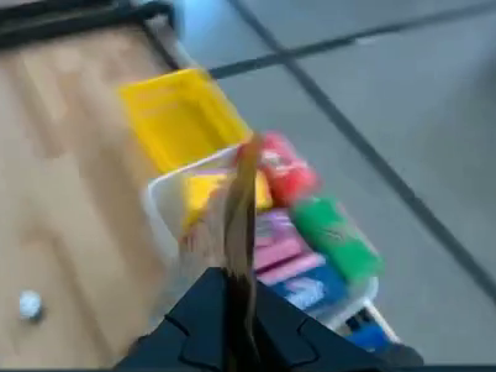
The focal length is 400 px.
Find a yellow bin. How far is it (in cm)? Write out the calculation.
Position in the image: (188, 124)
Edges: (135, 134), (224, 96)
Size in the image = sqrt((224 - 135)^2 + (134 - 96)^2) = 97 px
Real size ≈ 11.5 cm
Depth = focal length * real size / size in the image = 400 * 11.5 / 97 = 47.4 cm
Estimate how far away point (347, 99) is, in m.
1.881
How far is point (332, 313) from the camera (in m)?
0.317
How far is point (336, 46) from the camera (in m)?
2.070
